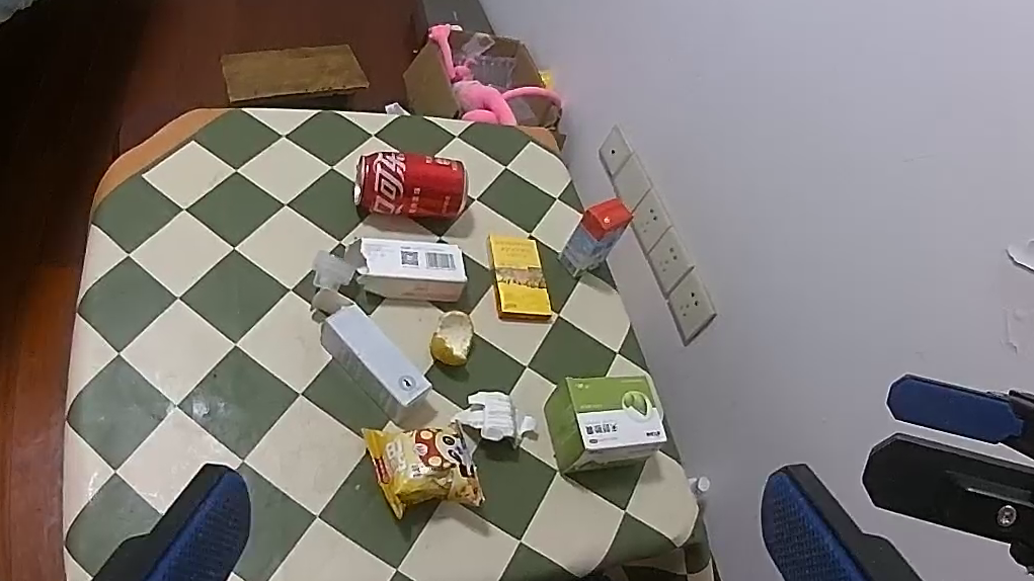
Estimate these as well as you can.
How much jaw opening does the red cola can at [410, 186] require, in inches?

2.8 inches

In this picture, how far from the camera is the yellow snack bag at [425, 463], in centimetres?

46.4 centimetres

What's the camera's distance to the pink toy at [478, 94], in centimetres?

126.7 centimetres

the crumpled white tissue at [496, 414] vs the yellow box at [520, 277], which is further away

the yellow box

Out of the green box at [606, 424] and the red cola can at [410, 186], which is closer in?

the green box

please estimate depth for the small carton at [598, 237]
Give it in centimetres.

65.2 centimetres

